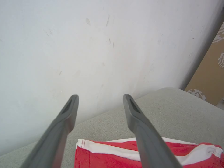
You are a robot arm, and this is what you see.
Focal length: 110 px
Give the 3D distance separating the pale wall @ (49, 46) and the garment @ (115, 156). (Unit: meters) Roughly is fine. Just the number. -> 0.28
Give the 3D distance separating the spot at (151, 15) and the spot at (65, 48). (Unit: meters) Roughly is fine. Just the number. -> 0.32
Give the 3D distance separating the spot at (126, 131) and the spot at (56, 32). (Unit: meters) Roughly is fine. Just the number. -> 0.30
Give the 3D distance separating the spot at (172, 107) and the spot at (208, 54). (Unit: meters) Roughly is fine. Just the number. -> 0.70
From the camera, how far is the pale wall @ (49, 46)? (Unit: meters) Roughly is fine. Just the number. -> 0.25
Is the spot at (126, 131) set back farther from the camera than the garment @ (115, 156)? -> Yes
